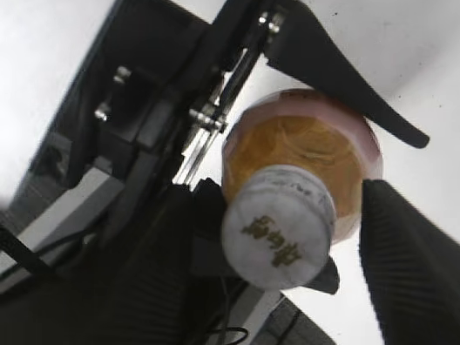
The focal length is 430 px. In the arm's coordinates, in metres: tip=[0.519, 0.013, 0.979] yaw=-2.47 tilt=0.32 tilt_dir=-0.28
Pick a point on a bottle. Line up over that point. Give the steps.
Bottle: pixel (301, 153)
Spot straight below the gripper: (276, 214)
Offset right in the image ≈ 0.004 m
Offset up in the image ≈ 0.012 m
Image right, in the arm's axes = (cos(yaw), sin(yaw)) = (cos(-2.47), sin(-2.47)) = (-0.783, -0.622)
Image up, in the arm's axes = (-sin(yaw), cos(yaw)) = (0.622, -0.783)
Move = offset right × image right + offset up × image up = 0.004 × (-0.783, -0.622) + 0.012 × (0.622, -0.783) = (0.004, -0.012) m
Target = tip + move = (0.519, 0.013) + (0.004, -0.012) = (0.523, 0.001) m
Length of the move = √(0.004² + (-0.012)²) = 0.013 m
Already lined up (within 0.02 m)? 0.013 < 0.02, so yes
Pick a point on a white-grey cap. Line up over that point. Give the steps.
White-grey cap: pixel (280, 219)
Spot straight below the gripper: (276, 214)
Offset right in the image ≈ 0.004 m
Offset up in the image ≈ 0.005 m
Image right, in the arm's axes = (cos(yaw), sin(yaw)) = (cos(-2.47), sin(-2.47)) = (-0.783, -0.622)
Image up, in the arm's axes = (-sin(yaw), cos(yaw)) = (0.622, -0.783)
Move = offset right × image right + offset up × image up = 0.004 × (-0.783, -0.622) + 0.005 × (0.622, -0.783) = (0.000, -0.006) m
Target = tip + move = (0.519, 0.013) + (0.000, -0.006) = (0.519, 0.007) m
Length of the move = √(0.000² + (-0.006)²) = 0.006 m
Already lined up (within 0.02 m)? 0.006 < 0.02, so yes
